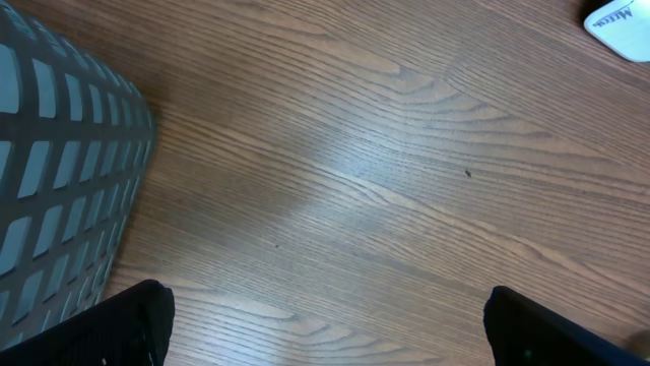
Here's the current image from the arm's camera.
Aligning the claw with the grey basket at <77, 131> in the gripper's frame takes 0.125m left and 0.024m up.
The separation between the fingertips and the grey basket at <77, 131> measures 0.154m.
